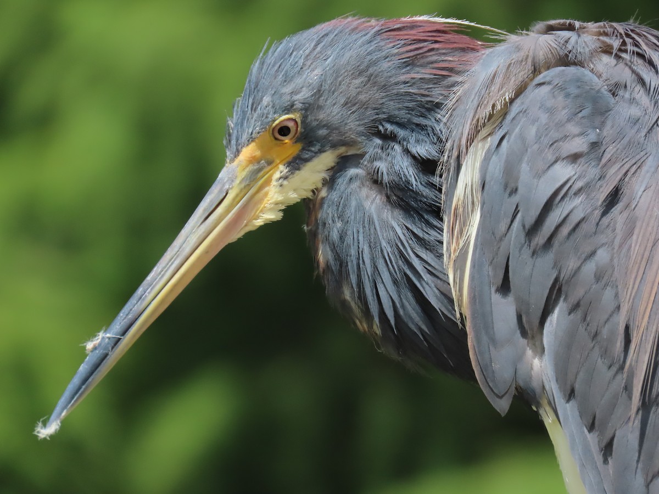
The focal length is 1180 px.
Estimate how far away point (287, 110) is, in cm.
34.9
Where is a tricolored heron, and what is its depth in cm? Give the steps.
Pixel: (347, 179)
Edges: (50, 432), (462, 24)
Size in pixels = √((462 - 50)² + (432 - 24)²) = 580 px
Real size ≈ 17.2 cm
Depth = focal length · real size / size in pixels = 1180 · 17.2 / 580 = 35.0 cm
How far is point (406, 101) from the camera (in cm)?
34.1
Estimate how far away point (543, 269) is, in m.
0.319
